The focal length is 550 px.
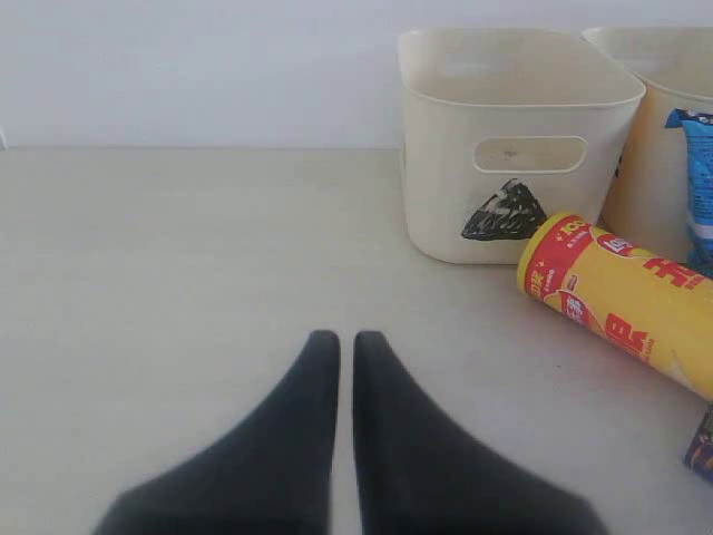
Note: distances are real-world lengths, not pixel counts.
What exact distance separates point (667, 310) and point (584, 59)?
29.1 cm

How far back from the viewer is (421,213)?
462mm

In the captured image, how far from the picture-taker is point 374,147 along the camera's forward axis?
2.246ft

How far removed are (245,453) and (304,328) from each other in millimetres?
344

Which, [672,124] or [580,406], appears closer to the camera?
[580,406]

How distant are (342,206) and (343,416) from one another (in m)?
0.454

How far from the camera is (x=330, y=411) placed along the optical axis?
8.1cm

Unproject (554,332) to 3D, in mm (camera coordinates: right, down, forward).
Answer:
(146, 66, 403)

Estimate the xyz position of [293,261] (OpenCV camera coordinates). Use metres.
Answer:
(-0.053, 0.017, 0.481)

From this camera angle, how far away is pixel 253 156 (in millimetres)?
664

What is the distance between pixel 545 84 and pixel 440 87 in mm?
111

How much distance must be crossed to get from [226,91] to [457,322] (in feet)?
1.325

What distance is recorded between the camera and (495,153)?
43.6cm

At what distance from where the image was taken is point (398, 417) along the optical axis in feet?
0.262

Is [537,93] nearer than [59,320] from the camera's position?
No

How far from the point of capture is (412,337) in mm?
400

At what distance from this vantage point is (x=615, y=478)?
12.03 inches

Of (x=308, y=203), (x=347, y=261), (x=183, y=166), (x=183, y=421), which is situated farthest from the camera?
(x=183, y=166)

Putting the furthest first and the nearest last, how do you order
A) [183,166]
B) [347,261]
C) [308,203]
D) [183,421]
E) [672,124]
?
[183,166] > [308,203] > [347,261] > [672,124] > [183,421]

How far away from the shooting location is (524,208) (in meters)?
0.433

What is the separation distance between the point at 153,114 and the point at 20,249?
239 mm

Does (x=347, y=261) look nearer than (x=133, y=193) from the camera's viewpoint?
Yes

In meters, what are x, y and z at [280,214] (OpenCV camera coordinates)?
(-0.074, -0.028, 0.549)
